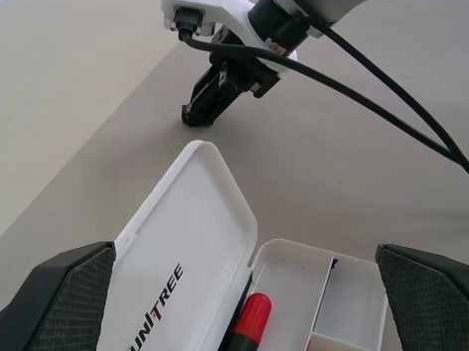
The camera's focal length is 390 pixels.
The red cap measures 1.7 cm across.
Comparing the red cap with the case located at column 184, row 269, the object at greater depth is the red cap.
